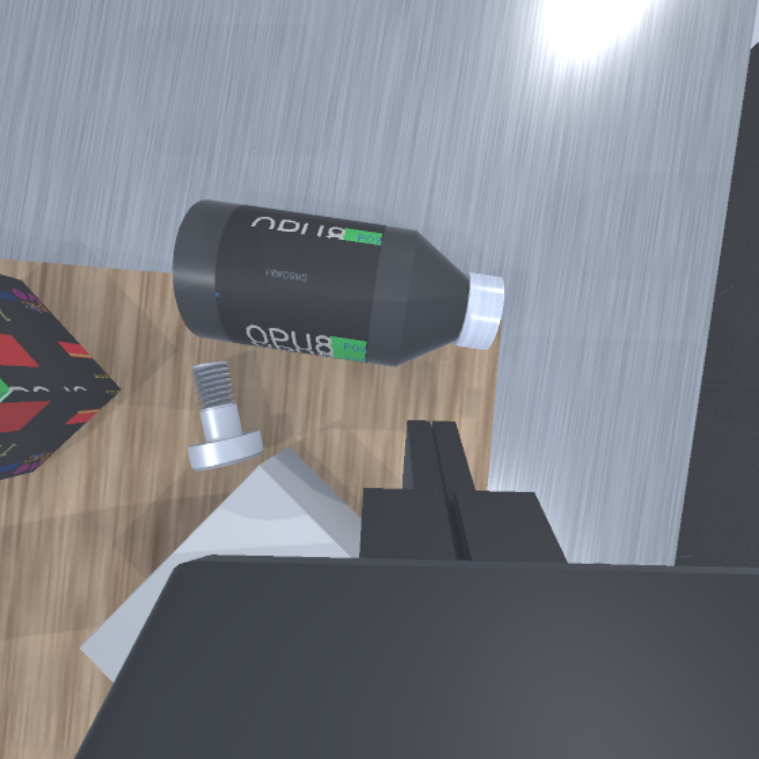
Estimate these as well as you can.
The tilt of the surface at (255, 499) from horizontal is 0 degrees.
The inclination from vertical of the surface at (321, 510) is 0 degrees.
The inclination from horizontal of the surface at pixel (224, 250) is 4 degrees.
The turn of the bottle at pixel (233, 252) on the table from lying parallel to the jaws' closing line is 7 degrees.
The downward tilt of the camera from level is 89 degrees.
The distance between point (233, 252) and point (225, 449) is 7.8 cm.
